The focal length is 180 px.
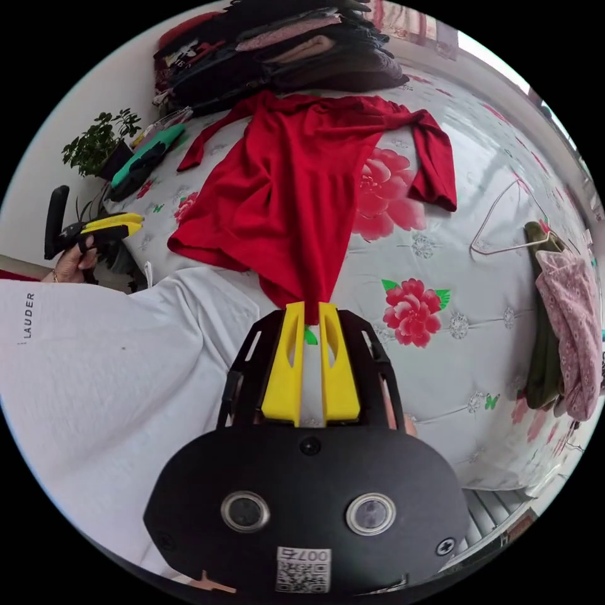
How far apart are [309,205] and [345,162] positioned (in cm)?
10.7

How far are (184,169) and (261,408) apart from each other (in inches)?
21.41

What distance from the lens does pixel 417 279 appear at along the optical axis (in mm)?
188

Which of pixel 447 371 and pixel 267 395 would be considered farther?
pixel 447 371

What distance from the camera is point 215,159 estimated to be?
0.949ft

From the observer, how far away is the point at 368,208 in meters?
0.210

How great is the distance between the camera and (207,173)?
0.286 m

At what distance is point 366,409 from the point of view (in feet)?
0.188

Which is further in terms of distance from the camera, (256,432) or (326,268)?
(326,268)

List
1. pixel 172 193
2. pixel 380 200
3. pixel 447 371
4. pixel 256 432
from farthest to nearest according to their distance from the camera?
pixel 172 193 > pixel 380 200 > pixel 447 371 > pixel 256 432

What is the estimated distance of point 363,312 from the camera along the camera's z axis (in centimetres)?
19.7

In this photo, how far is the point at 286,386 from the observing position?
2.68 inches

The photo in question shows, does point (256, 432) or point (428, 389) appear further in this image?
point (428, 389)

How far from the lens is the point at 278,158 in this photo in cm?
23.3

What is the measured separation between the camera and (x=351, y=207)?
0.205m

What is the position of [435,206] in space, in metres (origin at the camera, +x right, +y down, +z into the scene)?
(0.197, -0.149, 0.191)

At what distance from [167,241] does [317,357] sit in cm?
31.7

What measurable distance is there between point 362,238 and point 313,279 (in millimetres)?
84

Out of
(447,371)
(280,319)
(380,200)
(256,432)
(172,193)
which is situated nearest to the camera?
(256,432)

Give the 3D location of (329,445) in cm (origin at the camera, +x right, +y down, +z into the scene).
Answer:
(0.8, 4.1, 4.3)

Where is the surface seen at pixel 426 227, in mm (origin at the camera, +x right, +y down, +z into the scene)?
(171, -109, 191)

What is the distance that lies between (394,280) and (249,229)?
19.8cm

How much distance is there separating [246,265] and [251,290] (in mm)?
33
